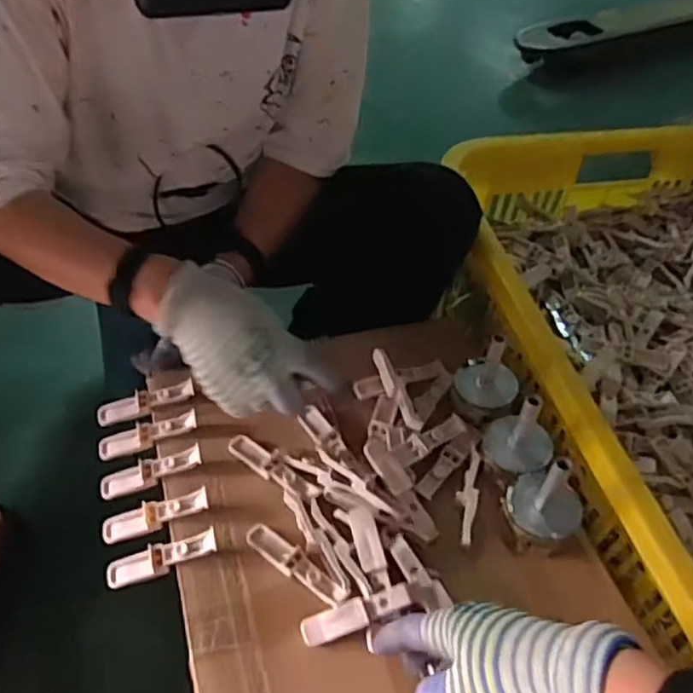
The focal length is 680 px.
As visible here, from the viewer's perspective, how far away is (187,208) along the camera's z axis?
34.76 inches

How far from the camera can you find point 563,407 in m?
0.66

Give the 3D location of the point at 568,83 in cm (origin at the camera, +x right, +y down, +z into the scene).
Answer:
(65.8, -78.3, 211.9)

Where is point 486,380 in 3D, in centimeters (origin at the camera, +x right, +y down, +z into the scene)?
(13.4, 3.4, 66.9)

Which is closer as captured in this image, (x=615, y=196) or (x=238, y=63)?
(x=238, y=63)

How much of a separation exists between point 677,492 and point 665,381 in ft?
0.44

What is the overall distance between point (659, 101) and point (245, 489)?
184.8 cm

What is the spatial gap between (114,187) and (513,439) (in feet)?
1.78

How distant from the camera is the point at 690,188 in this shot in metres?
1.11

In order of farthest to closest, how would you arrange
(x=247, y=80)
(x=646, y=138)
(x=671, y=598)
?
1. (x=646, y=138)
2. (x=247, y=80)
3. (x=671, y=598)

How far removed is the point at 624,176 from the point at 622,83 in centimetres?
114.2

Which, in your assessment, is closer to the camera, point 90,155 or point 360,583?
point 360,583

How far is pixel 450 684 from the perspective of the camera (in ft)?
1.37

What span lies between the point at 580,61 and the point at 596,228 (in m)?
1.29

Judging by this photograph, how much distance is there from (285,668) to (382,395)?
28.2cm

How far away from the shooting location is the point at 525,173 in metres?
1.02

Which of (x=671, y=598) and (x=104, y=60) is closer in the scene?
(x=671, y=598)

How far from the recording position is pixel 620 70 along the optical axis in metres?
2.04

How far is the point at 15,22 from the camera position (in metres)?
0.57

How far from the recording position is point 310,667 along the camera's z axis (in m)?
0.52

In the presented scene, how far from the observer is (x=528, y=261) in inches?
36.69

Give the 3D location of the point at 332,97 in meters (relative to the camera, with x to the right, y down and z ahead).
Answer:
(-0.017, -0.289, 0.805)

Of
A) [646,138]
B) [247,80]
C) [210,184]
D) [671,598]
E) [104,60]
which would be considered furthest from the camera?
[646,138]
